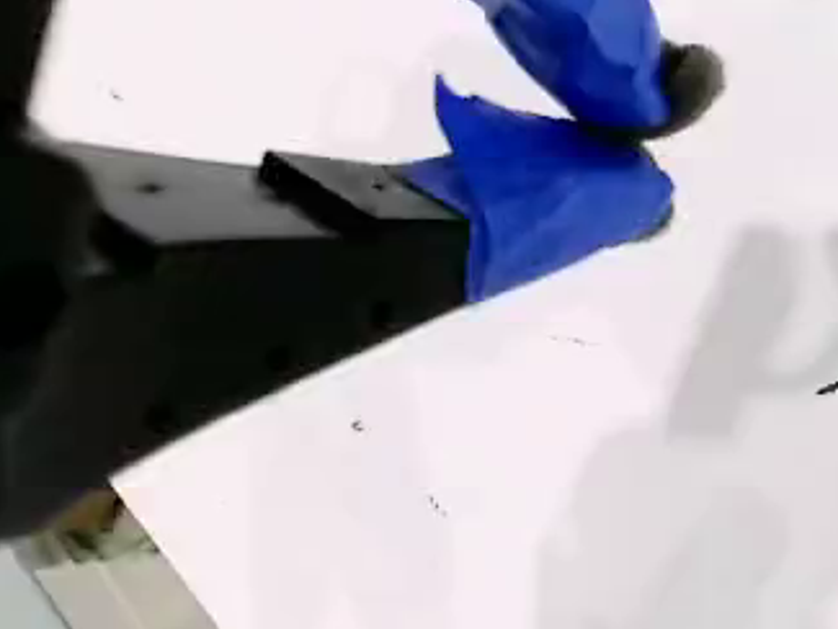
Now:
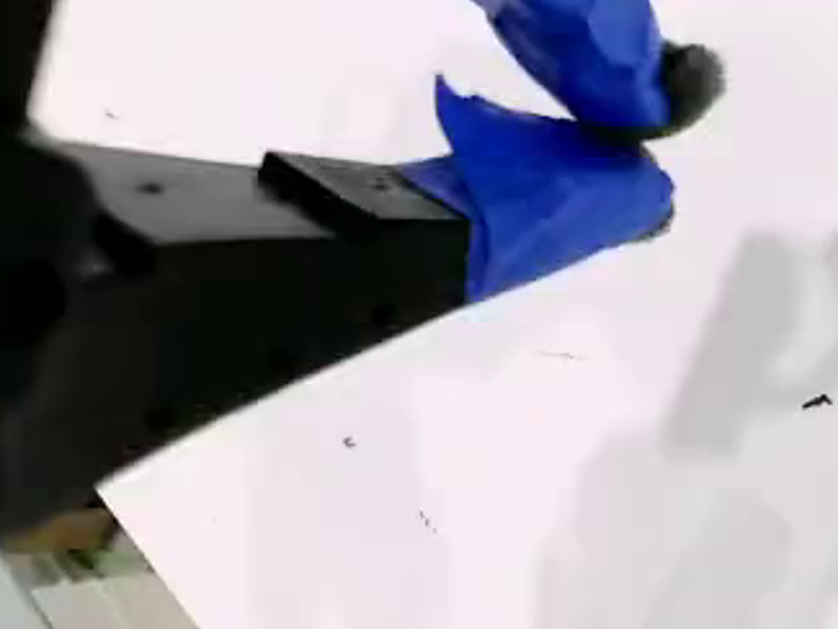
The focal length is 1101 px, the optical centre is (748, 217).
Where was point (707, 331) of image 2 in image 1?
[710, 322]
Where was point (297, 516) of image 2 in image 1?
[302, 502]
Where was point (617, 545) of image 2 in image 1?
[619, 532]
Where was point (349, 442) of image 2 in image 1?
[358, 426]
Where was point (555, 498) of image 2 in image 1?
[558, 486]
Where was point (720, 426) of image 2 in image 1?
[722, 416]
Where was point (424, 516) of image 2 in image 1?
[428, 503]
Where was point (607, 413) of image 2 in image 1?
[610, 403]
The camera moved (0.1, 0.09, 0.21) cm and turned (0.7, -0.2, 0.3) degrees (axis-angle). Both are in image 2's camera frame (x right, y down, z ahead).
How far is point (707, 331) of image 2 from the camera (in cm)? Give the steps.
Same point in image 1: (710, 322)
Lens distortion: too large to triangulate
Estimated depth ≈ 19.2 cm
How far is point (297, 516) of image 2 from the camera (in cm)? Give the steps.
Same point in image 1: (302, 502)
Lens distortion: too large to triangulate
Estimated depth ≈ 24.8 cm
